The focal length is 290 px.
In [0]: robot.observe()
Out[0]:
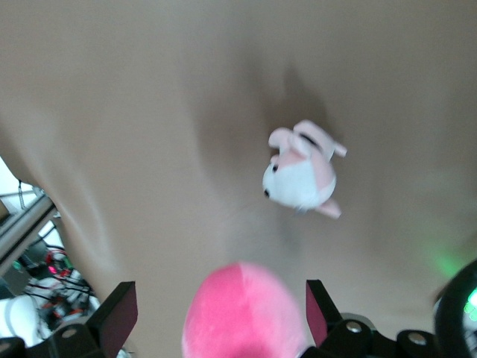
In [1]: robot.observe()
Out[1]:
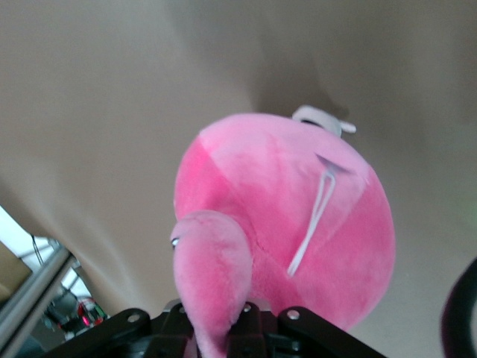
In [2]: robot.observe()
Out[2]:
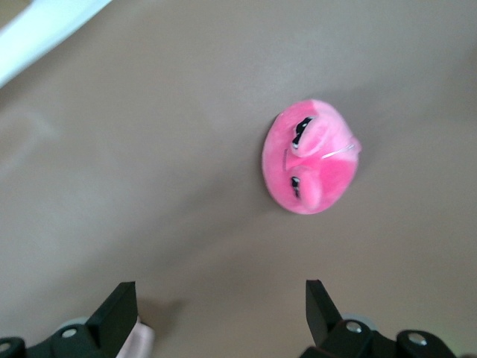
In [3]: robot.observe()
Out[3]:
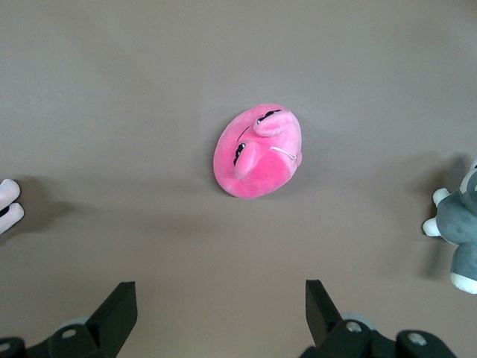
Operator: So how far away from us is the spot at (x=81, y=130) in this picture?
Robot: 59.1 cm
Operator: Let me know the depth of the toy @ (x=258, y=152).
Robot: 45.8 cm
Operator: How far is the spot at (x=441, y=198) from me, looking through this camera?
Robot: 62.3 cm
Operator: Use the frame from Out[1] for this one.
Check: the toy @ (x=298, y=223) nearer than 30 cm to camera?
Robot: yes
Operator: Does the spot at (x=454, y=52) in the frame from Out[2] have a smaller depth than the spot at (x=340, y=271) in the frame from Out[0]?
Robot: yes
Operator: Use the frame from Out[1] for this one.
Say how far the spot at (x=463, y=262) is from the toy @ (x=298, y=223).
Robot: 69.5 cm
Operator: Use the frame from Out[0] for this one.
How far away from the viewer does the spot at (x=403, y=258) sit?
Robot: 69.7 cm
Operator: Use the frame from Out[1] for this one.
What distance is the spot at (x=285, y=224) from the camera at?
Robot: 18.1 cm
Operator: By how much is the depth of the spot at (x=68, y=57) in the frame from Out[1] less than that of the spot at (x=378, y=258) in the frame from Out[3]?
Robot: 21.1 cm
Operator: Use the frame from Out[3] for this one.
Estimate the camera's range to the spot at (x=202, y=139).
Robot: 60.7 cm
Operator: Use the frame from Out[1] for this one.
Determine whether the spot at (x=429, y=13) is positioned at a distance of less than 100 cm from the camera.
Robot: yes
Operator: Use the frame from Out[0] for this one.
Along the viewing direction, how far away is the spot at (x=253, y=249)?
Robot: 68.2 cm
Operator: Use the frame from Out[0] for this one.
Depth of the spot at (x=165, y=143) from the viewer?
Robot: 55.1 cm
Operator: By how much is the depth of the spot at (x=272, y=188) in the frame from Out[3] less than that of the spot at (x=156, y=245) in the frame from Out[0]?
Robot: 13.0 cm
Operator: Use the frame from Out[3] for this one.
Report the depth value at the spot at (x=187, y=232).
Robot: 63.1 cm
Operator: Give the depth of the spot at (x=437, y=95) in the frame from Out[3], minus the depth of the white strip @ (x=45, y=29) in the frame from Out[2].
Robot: 11.5 cm
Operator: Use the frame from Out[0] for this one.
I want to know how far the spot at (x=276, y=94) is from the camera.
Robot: 51.6 cm
